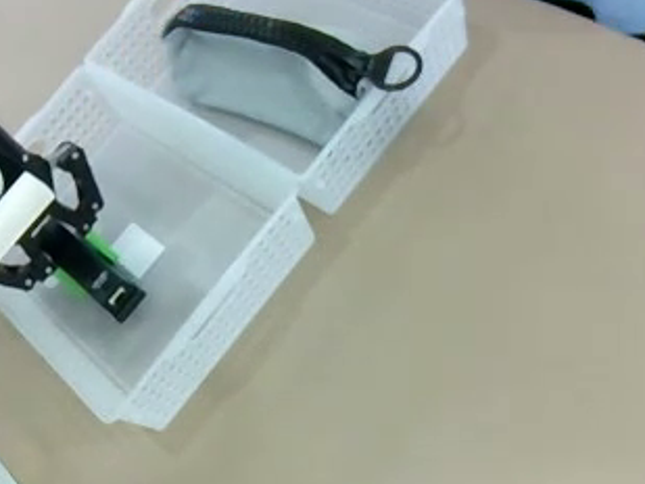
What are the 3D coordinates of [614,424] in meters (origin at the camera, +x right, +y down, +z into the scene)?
(0.190, 0.113, 0.455)

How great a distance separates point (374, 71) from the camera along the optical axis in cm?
54.3

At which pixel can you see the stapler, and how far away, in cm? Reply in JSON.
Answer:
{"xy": [107, 280], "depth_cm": 58.3}

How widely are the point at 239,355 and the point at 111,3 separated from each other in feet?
1.582

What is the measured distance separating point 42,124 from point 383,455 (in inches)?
16.84

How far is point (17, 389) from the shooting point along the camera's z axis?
623mm

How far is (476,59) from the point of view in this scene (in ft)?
2.031

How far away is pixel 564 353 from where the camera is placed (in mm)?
488

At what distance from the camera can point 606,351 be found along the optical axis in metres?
0.479

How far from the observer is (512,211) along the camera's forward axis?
547 mm

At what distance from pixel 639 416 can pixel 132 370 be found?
383 millimetres

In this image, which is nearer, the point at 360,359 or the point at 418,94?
the point at 360,359

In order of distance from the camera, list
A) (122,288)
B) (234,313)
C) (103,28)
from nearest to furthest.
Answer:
1. (234,313)
2. (122,288)
3. (103,28)

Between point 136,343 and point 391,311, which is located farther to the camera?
point 136,343

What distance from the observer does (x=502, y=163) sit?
56.7cm

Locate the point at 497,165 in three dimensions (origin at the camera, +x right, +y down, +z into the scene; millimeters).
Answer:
(134, -59, 569)

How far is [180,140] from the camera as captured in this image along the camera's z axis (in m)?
0.643

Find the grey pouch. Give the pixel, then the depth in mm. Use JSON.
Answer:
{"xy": [253, 88], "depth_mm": 630}

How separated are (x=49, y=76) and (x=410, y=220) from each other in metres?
0.472
